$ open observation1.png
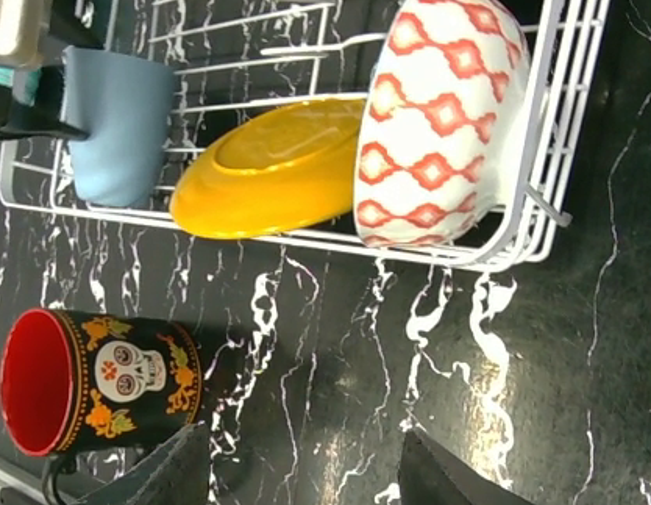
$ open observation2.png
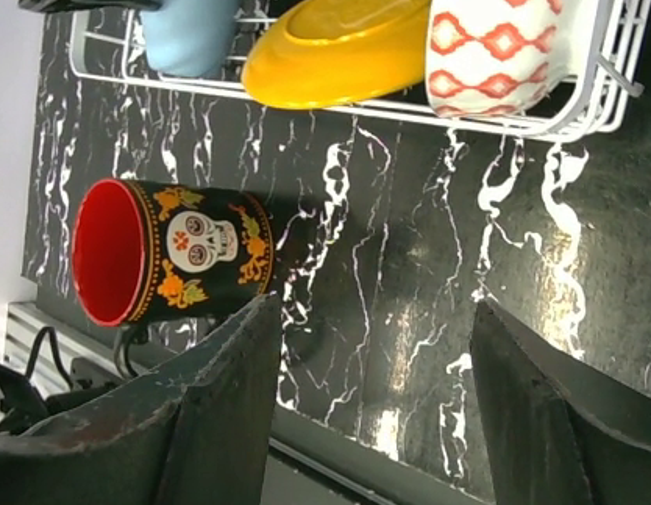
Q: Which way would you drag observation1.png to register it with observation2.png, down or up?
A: Up
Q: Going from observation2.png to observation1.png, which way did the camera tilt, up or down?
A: Up
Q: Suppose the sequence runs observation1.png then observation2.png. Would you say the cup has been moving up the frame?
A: Yes
